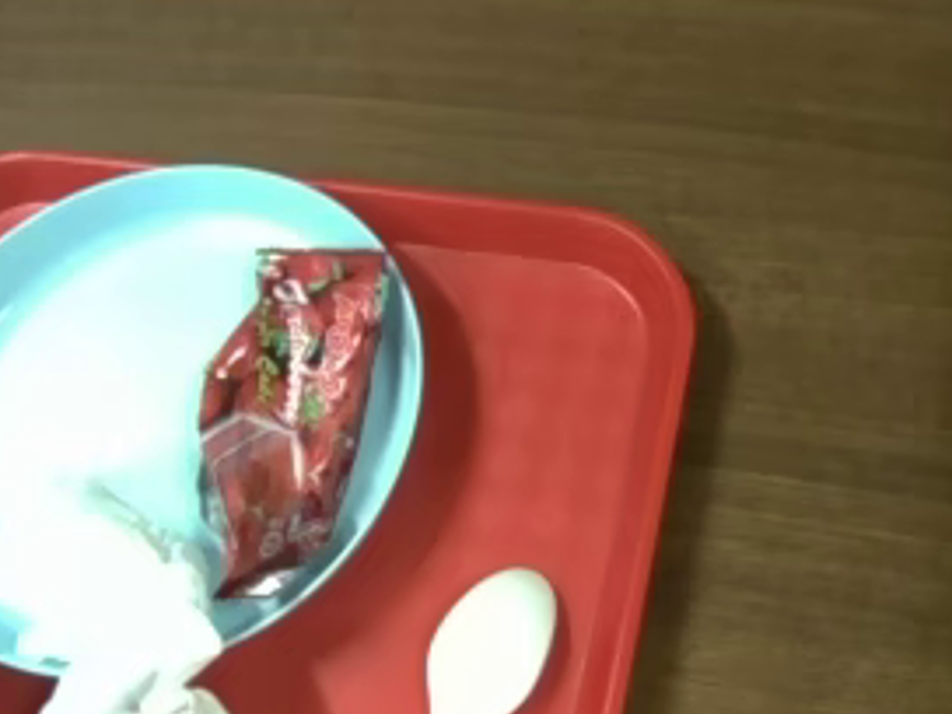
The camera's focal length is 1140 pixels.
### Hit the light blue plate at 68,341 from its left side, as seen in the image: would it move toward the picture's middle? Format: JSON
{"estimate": "yes"}

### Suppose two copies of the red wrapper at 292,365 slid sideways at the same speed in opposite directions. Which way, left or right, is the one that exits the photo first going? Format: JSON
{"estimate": "left"}

